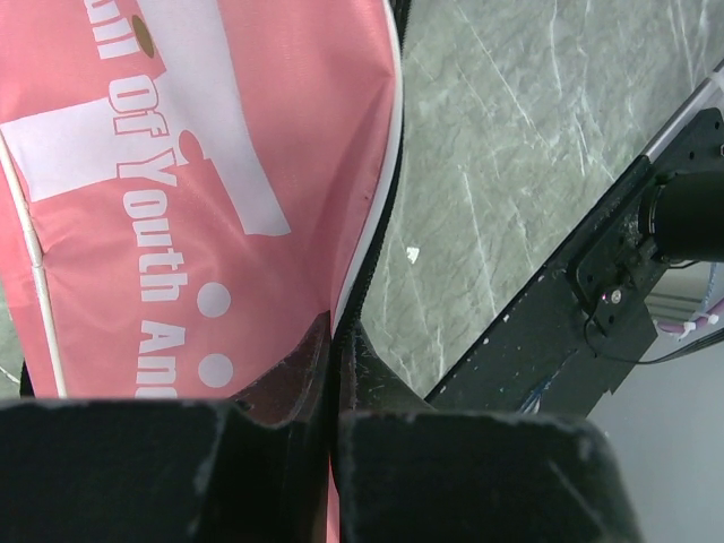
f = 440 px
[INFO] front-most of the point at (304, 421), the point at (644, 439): the point at (304, 421)
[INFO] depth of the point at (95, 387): 16.7cm
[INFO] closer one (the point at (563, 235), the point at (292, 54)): the point at (292, 54)
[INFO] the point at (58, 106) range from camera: 15.7cm
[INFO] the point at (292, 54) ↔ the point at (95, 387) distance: 14.1cm
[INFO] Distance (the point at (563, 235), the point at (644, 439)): 19.8cm
